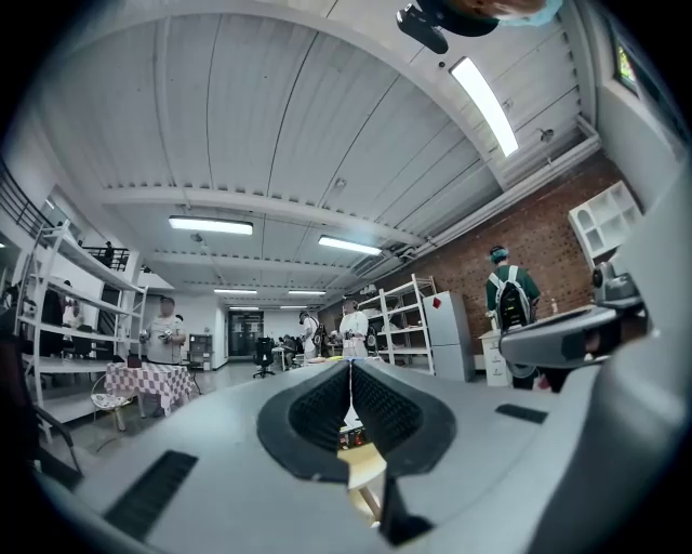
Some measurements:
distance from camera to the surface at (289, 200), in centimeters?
209.1 cm.
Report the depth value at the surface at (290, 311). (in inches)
225.4 in.
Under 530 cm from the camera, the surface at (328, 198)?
Yes.
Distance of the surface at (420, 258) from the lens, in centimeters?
361.3 cm.
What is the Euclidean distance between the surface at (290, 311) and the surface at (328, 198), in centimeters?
463.9 cm.
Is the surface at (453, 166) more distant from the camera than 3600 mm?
No.
